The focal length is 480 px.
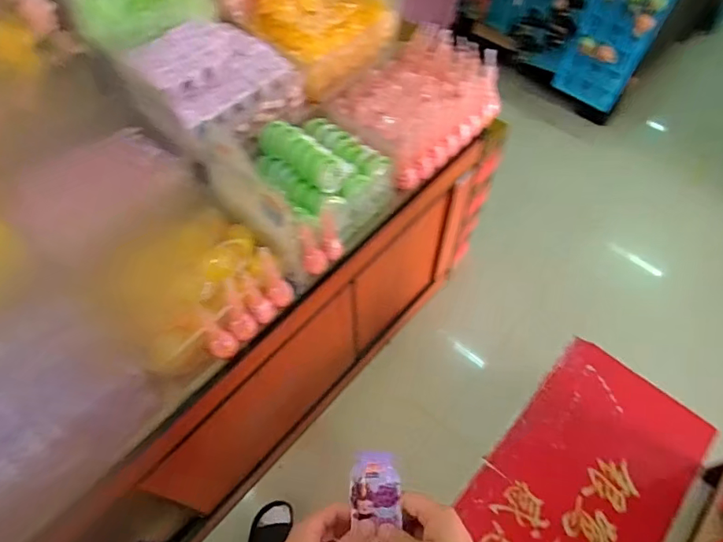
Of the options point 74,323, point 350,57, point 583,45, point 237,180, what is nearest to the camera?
point 74,323

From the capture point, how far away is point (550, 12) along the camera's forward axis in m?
1.940

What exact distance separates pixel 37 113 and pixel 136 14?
264 millimetres

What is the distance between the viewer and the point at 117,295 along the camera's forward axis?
76.7 cm

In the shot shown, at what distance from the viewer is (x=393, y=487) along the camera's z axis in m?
0.462

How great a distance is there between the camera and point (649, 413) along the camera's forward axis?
1.486 metres

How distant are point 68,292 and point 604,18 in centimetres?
199.3

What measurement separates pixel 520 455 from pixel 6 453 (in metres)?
1.286

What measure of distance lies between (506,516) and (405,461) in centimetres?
32.3

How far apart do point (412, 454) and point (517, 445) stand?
0.320 m

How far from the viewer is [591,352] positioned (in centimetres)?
158.5

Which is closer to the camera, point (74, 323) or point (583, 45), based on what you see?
point (74, 323)

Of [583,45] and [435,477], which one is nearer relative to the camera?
[435,477]

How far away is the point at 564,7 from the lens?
6.247 feet

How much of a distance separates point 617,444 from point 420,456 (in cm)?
58.9

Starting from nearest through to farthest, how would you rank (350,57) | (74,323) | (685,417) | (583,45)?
(74,323) < (350,57) < (685,417) < (583,45)

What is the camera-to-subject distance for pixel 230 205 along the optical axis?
89.8 cm

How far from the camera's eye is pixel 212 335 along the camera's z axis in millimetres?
784

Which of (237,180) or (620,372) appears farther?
(620,372)

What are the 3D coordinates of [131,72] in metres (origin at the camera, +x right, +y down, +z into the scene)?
(-0.418, -0.362, 0.881)

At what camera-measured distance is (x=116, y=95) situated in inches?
35.45

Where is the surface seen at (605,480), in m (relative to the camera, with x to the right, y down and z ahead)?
(0.710, 0.609, 1.410)

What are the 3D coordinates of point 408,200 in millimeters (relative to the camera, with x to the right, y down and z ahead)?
(103, -156, 1070)
